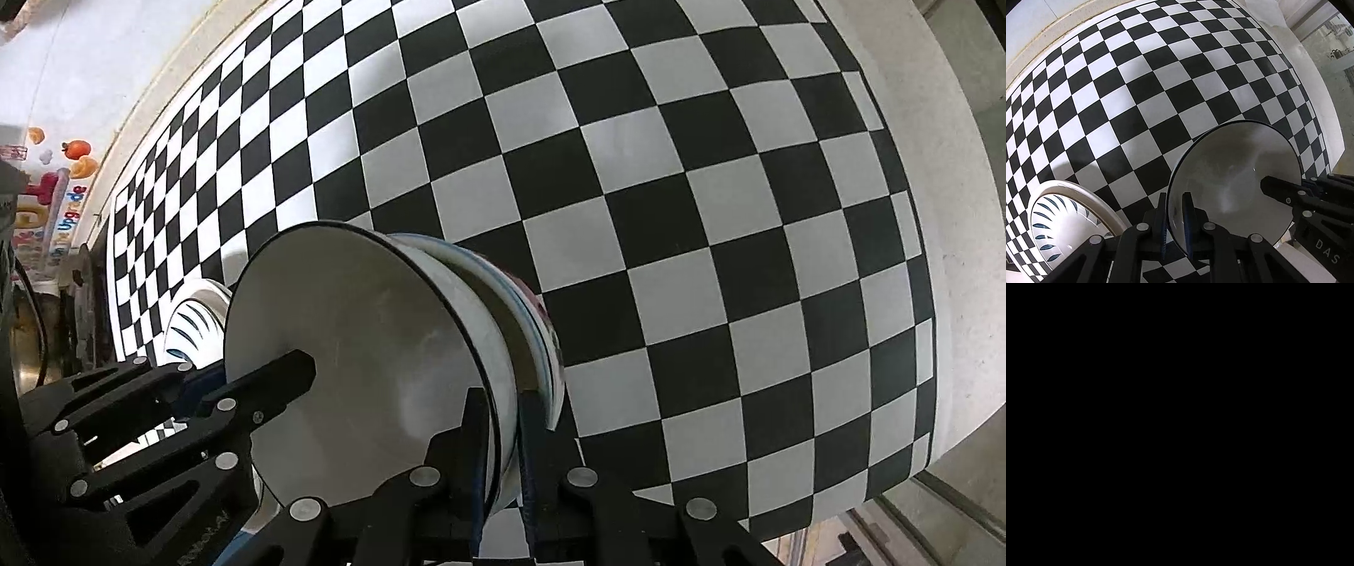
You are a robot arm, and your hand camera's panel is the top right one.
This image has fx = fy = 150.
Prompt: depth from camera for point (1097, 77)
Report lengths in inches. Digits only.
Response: 7.7

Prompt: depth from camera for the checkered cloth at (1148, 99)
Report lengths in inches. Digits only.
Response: 7.8

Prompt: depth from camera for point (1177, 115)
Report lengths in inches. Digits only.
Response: 7.9

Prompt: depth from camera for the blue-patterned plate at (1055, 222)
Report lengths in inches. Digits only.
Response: 5.9

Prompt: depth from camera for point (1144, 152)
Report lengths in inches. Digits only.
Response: 7.6

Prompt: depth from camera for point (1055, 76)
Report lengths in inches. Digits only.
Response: 7.4

